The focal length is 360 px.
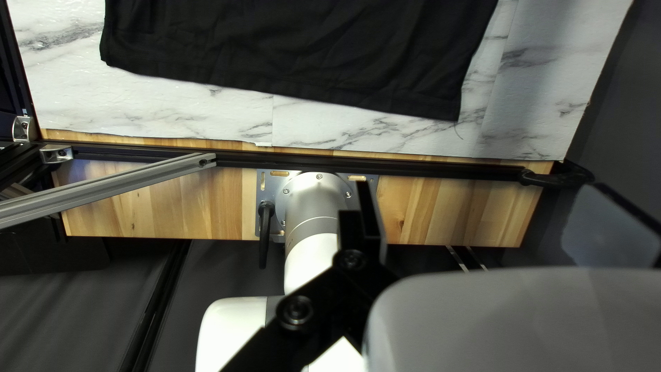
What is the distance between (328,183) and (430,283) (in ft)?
1.448

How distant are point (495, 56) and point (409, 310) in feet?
1.697

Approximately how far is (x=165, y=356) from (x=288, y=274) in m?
0.203

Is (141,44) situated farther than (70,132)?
No

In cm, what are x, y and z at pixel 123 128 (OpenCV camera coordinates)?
(-26.7, -8.1, 49.3)

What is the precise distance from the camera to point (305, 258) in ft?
1.296

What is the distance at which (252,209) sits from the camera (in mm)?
575

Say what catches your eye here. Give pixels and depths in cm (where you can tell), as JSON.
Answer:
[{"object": "wooden edge strip", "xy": [441, 206], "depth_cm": 60.5}, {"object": "grey metal strut", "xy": [117, 182]}, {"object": "black rail", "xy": [413, 166], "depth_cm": 55.4}]

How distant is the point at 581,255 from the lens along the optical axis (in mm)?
141

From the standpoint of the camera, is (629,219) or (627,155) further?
(627,155)

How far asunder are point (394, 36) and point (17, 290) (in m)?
0.679

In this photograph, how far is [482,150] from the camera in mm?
557

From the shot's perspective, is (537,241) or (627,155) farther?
(537,241)

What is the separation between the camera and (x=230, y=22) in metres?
0.444

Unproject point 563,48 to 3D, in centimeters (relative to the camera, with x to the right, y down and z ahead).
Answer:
(33.2, -19.1, 49.6)

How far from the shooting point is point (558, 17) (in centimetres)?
47.7

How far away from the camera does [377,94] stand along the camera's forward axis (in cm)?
49.8

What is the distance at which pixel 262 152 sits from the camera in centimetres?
52.9
